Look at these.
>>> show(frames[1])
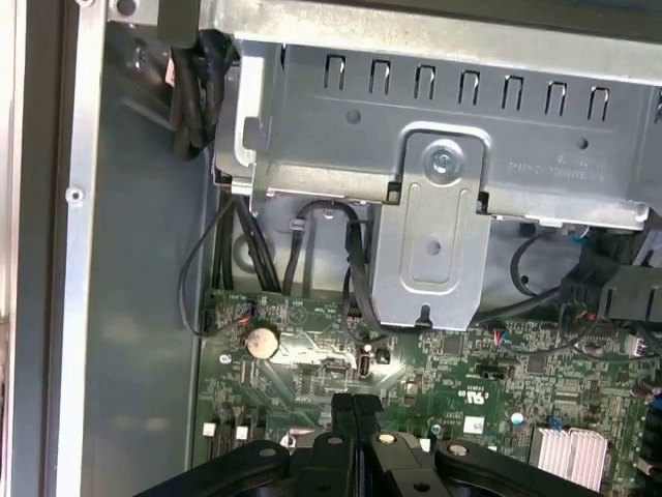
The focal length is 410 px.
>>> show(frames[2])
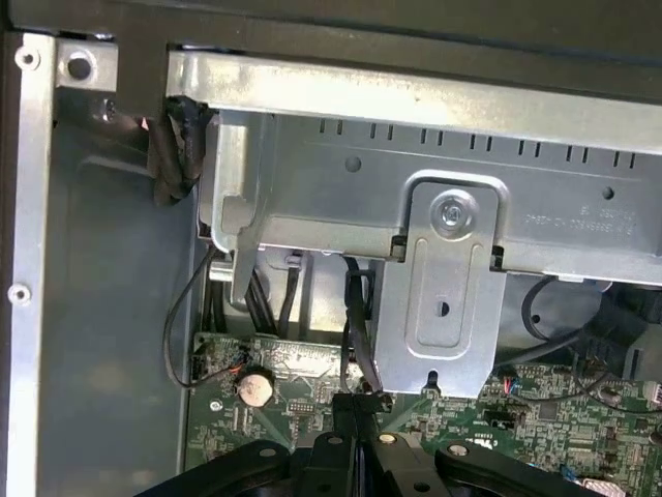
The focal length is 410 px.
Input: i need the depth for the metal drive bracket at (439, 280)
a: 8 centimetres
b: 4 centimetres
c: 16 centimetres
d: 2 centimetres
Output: c
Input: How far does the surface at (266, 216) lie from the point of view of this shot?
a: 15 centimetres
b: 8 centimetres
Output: a
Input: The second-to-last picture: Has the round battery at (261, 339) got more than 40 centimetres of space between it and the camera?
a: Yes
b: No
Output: b
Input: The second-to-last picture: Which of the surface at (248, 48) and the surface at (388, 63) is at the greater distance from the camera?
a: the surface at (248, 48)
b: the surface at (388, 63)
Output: b
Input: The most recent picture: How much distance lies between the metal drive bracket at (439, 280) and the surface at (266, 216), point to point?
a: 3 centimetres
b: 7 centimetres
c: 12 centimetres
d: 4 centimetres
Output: b
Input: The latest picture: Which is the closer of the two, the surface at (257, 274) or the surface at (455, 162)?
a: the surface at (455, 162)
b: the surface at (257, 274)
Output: a
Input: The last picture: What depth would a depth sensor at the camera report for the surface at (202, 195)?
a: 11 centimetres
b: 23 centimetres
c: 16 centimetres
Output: c
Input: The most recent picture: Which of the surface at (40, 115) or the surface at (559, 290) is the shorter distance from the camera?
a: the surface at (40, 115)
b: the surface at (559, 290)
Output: a
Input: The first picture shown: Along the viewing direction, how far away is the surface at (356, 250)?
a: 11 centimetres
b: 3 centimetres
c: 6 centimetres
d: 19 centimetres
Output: d
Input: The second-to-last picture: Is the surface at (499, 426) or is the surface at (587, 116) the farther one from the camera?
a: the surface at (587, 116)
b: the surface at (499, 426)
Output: b
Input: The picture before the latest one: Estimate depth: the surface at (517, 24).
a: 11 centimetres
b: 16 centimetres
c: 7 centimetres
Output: a
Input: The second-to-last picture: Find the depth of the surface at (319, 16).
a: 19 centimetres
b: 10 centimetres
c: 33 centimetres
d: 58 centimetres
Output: b
